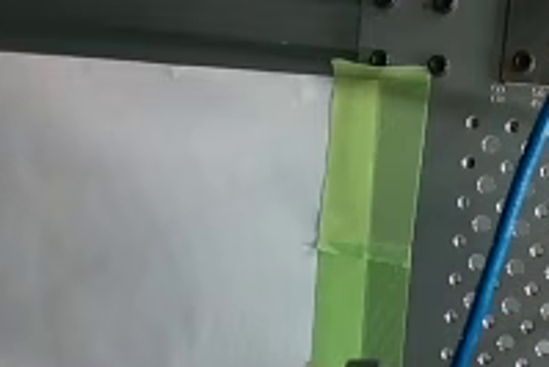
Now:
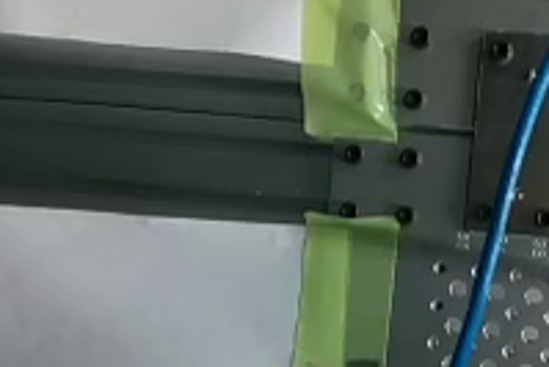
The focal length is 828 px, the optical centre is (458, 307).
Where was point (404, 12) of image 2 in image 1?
out of view
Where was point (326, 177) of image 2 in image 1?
[355, 23]
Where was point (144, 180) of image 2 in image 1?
[166, 27]
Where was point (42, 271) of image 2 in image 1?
[62, 123]
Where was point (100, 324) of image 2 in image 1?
[122, 178]
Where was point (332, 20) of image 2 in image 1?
out of view
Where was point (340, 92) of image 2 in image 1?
out of view
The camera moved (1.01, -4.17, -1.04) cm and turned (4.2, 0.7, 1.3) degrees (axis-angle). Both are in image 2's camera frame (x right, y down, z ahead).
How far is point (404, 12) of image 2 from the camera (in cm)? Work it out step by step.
Same point in image 1: out of view, so can't triangulate
Depth by eye ≈ 42.4 cm
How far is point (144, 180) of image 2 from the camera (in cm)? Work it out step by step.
Same point in image 1: (166, 27)
Lens distortion: small
Without the rotation = (166, 27) rotated by (-4.2, -0.7, -1.3) degrees = (155, 99)
Parallax in y = 99 − 180 = -81 px
Pixels from centre = 99 − 307 = -208 px
Depth = (focal length × move down − pixels from centre × move ahead) ÷ parallax = (828 × (-4.17) − (-208) × (-1.04)) ÷ (-81) = (-3452.76 − 216.32) ÷ (-81) = -3669.08 ÷ (-81) = 45.3 cm
